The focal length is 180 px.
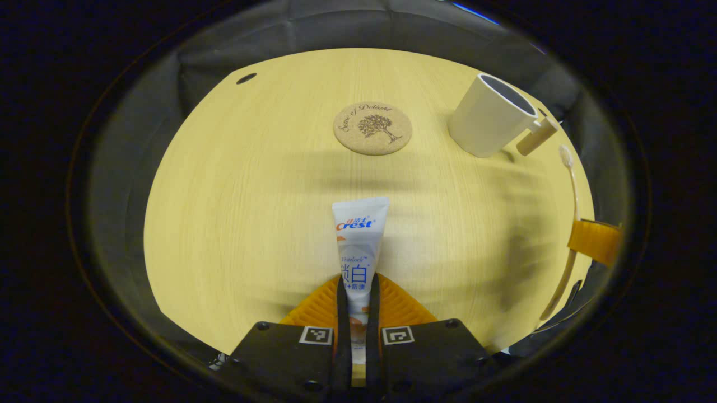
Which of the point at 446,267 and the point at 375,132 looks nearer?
the point at 446,267

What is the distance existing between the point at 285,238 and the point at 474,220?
20.9 centimetres

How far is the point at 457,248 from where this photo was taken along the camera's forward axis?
0.551ft

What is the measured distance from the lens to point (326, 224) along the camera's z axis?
0.577 feet

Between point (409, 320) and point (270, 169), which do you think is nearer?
point (409, 320)

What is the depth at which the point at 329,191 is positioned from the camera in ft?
0.607

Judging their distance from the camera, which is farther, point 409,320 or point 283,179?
point 283,179

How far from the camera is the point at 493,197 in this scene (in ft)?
0.595

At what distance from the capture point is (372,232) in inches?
4.94

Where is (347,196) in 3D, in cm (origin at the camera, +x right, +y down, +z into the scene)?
(-1.3, -1.0, 18.3)

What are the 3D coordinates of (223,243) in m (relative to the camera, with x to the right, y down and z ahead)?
(-0.165, 0.054, 0.168)

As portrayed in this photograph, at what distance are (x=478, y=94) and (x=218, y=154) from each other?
35.9cm

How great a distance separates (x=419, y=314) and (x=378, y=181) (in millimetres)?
147

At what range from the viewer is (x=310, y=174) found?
0.190 metres

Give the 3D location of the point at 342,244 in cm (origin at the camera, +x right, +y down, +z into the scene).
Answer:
(-1.2, 3.3, 12.4)

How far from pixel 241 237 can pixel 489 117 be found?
31.5 centimetres

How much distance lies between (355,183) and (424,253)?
4.31 inches

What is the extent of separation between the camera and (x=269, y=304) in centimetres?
15.1

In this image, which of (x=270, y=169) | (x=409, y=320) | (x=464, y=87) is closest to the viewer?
(x=409, y=320)

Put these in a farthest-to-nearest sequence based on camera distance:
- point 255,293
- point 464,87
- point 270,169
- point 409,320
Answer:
point 464,87 > point 270,169 > point 255,293 > point 409,320

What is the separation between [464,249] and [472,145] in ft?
0.485

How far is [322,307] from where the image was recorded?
0.090 meters

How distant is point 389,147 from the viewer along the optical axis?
0.197m
